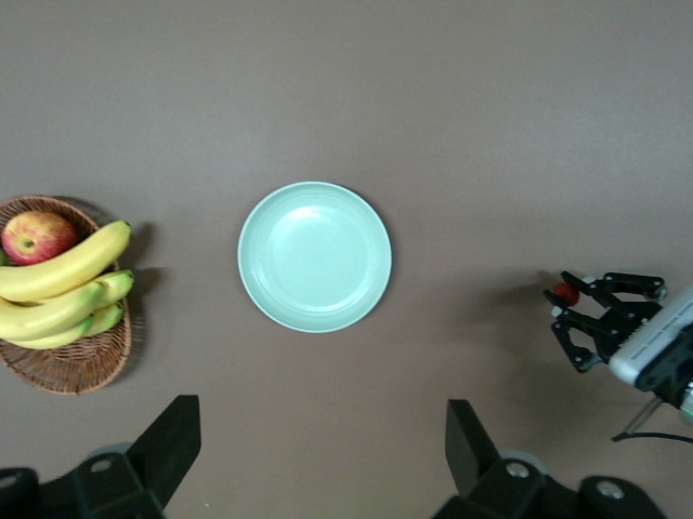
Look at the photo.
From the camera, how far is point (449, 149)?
0.532 m
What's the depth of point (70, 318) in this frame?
0.492 m
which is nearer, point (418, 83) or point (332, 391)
point (418, 83)
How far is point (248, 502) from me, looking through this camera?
0.645 m
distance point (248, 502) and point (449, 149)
0.599 m
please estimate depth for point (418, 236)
0.555 m
